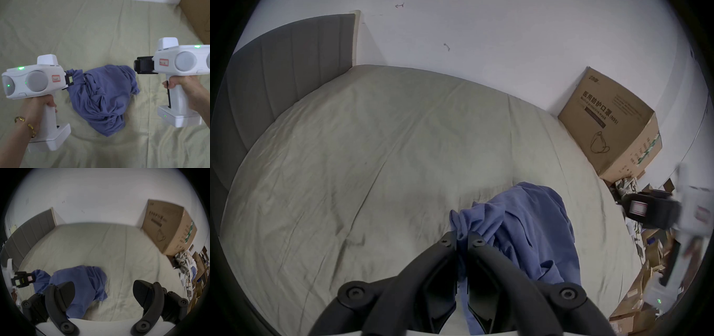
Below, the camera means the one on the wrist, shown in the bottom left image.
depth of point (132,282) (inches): 10.1
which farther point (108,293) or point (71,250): point (71,250)
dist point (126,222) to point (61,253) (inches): 35.0
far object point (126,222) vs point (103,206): point (126,222)
